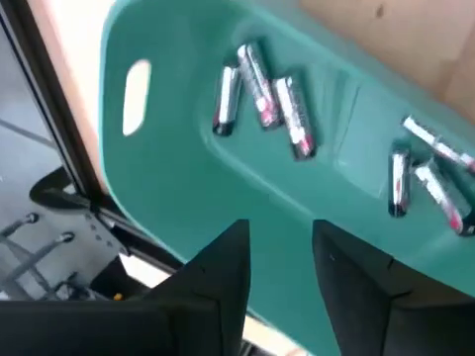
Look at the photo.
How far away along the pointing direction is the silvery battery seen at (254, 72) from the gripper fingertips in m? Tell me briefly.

0.090m in the pointing direction.

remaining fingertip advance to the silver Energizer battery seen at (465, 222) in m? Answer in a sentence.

It's 0.052m.

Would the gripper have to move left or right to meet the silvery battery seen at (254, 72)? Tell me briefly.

left

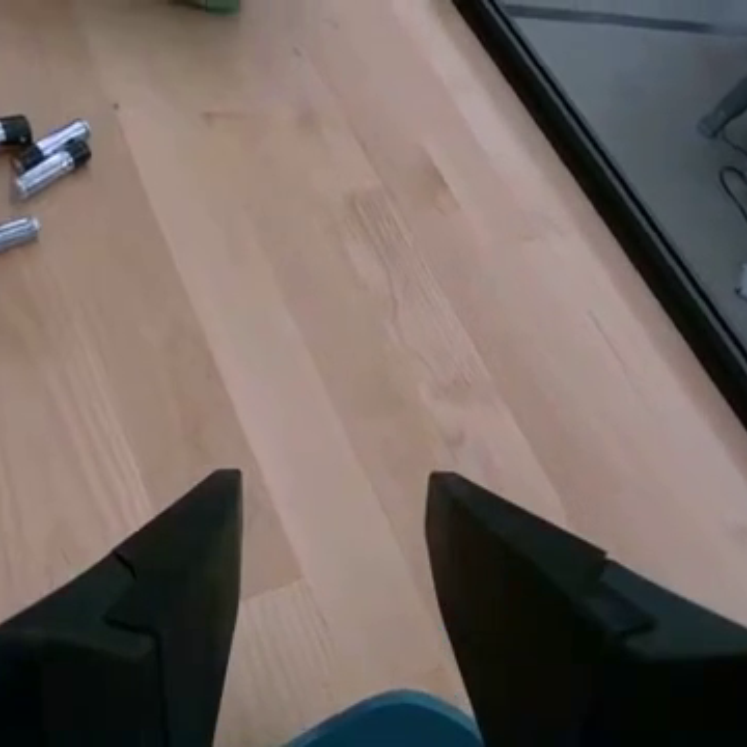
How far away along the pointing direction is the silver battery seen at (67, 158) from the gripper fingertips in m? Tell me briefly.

0.235m in the pointing direction.

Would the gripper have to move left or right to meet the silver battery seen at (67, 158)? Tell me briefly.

left

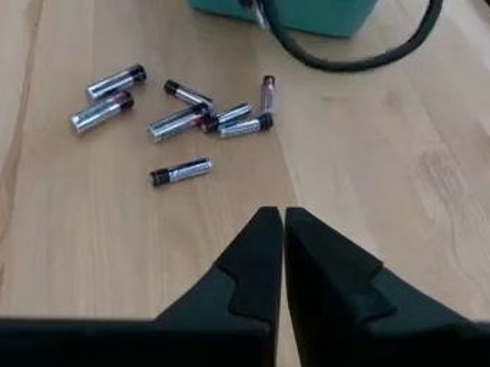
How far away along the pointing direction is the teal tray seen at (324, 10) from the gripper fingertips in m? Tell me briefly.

0.348m in the pointing direction.

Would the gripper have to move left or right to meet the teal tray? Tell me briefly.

right

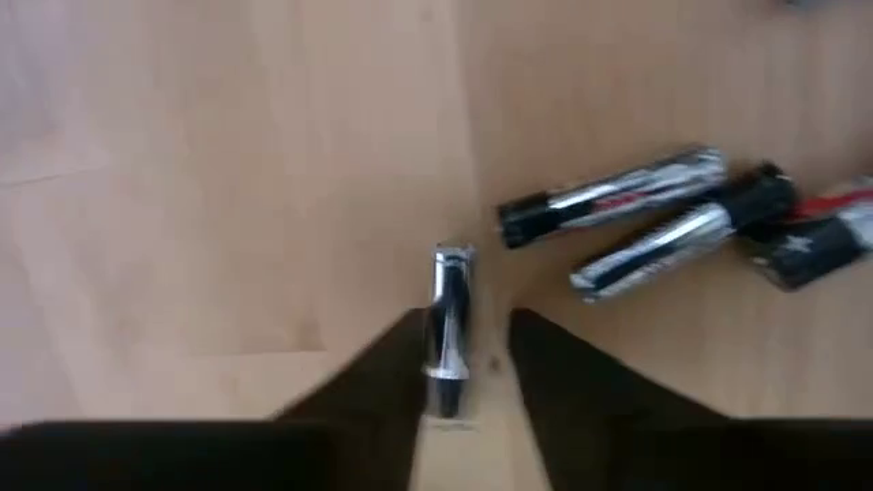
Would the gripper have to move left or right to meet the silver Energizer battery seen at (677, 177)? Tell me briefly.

right

